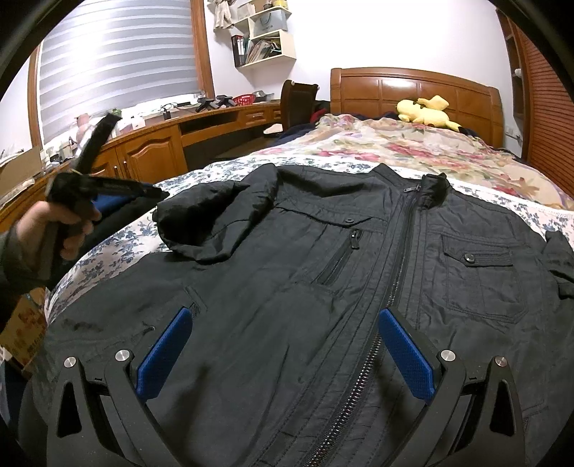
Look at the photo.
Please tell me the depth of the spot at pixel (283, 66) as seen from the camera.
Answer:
around 159.3 centimeters
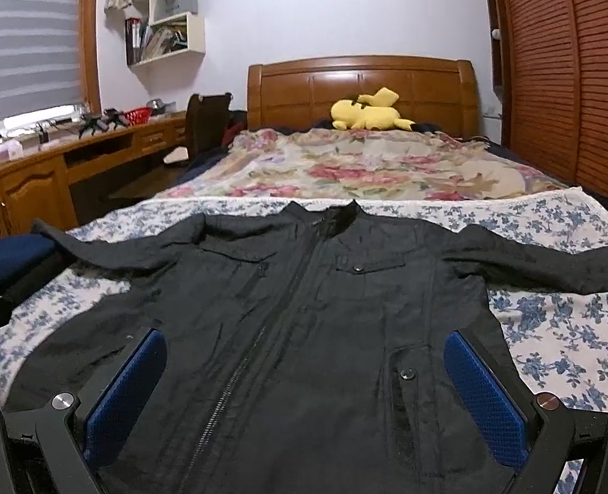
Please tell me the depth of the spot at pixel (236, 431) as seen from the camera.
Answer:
around 23.1 centimeters
